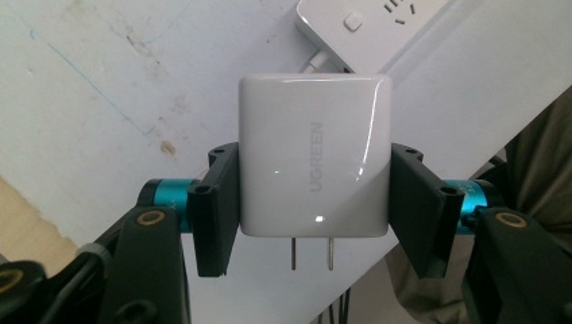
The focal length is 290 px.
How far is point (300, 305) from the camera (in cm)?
29.0
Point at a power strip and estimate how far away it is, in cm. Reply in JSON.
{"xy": [364, 30], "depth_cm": 23.5}
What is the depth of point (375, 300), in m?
0.830
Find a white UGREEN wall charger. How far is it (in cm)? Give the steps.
Pixel: (315, 142)
Edge pixels: (315, 74), (315, 236)
Apparent size = 236 − 74 = 162 px
True size ≈ 5.2 cm
Depth = focal length × true size ÷ apparent size = 290 × 5.2 ÷ 162 = 9.3 cm
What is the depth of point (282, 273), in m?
0.287
